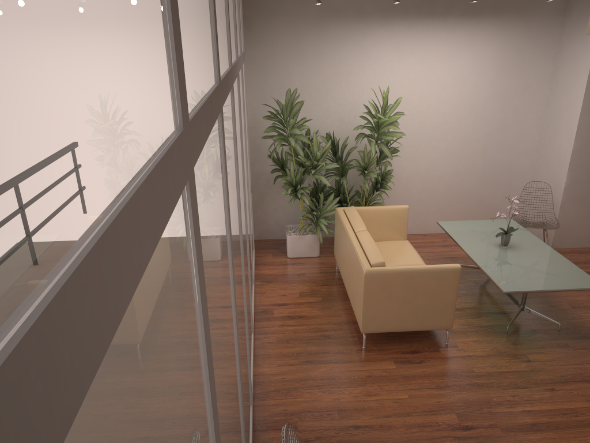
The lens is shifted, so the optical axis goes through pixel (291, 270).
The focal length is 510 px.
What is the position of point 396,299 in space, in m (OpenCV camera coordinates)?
(0.94, 0.25, 4.51)

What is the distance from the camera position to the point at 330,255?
6.71 m

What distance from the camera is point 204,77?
1467mm

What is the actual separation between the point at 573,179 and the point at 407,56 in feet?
8.49

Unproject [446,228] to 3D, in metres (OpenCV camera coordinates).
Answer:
(1.82, -0.50, 5.96)

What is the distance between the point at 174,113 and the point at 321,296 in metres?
4.80

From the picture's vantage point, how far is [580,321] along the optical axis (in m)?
5.10

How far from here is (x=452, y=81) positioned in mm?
6497

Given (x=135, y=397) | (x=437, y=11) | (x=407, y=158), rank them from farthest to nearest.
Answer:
(x=407, y=158) > (x=437, y=11) > (x=135, y=397)

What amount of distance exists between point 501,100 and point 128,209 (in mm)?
7073

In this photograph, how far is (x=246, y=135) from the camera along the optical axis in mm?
5474

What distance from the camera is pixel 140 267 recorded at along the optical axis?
2.01 ft

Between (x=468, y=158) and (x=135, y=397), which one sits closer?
(x=135, y=397)

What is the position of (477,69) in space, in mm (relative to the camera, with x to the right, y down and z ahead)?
(2363, -2554, 6454)

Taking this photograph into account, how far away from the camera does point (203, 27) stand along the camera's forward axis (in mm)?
1505

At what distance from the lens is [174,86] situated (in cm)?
95

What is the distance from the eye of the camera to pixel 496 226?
5973 mm

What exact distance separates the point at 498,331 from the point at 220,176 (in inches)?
154

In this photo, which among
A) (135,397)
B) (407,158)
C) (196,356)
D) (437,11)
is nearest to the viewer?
(135,397)

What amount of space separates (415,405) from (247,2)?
489 cm

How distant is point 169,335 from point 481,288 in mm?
5516

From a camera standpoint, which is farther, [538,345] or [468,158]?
[468,158]
